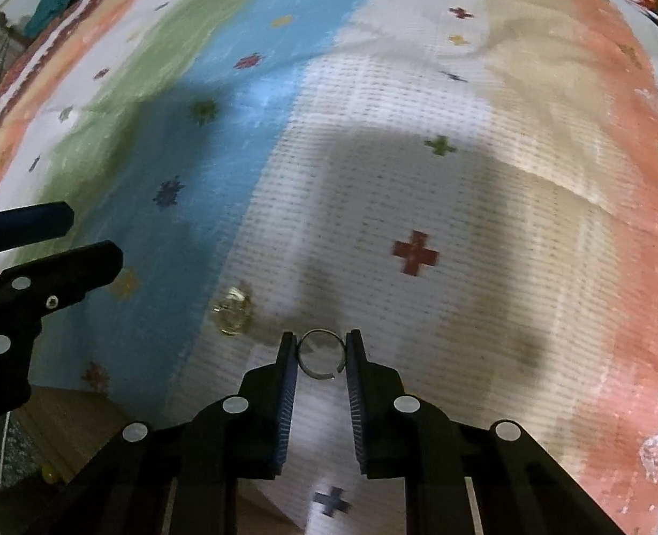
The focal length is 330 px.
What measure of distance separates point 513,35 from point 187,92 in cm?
24.4

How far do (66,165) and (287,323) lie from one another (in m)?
0.22

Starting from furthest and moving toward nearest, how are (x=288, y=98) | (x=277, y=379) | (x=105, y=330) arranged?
(x=288, y=98) > (x=105, y=330) > (x=277, y=379)

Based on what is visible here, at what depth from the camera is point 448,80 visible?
15.9 centimetres

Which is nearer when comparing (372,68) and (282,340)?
(282,340)

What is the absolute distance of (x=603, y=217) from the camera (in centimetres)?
12.6

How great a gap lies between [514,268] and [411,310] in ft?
0.17

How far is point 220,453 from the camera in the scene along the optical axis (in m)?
0.06

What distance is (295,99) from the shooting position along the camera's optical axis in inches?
6.67

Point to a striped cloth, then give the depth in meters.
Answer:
[460,194], 0.140 meters

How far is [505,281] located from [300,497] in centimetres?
12.7

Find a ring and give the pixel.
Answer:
(319, 357)

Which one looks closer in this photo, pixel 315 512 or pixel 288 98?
pixel 315 512

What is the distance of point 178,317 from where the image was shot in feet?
0.48

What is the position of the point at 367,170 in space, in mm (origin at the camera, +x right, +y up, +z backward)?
(18, 46, -150)

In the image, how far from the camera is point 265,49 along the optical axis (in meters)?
0.19

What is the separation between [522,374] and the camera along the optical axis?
115 millimetres

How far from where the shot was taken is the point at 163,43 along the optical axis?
0.22m

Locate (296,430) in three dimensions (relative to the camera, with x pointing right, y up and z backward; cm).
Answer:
(-1.3, -6.7, -12.3)
